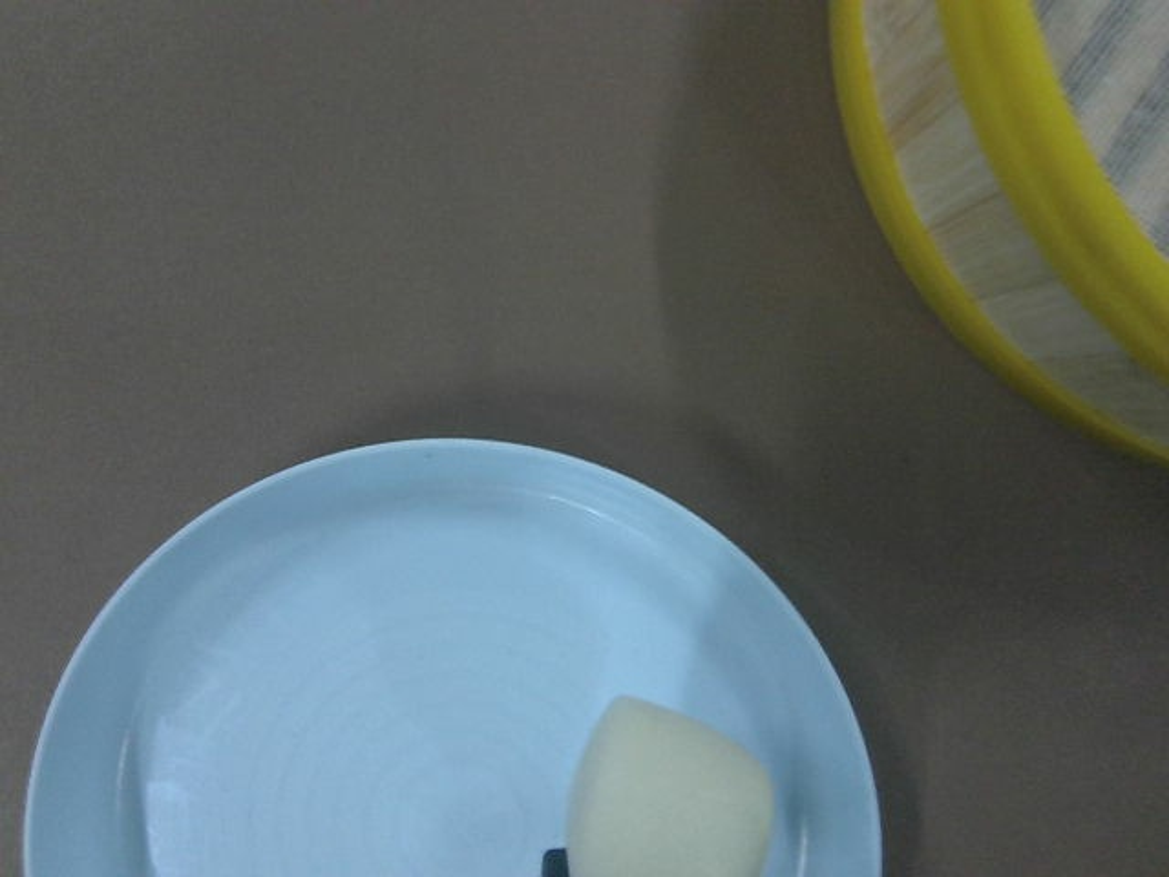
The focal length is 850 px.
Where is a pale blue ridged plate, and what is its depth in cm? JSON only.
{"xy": [366, 693], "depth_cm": 19.8}
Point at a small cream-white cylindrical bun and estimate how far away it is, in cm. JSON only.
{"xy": [673, 793], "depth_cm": 14.5}
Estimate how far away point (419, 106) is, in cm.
19.7
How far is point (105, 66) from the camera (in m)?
0.197
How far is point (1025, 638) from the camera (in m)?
0.198
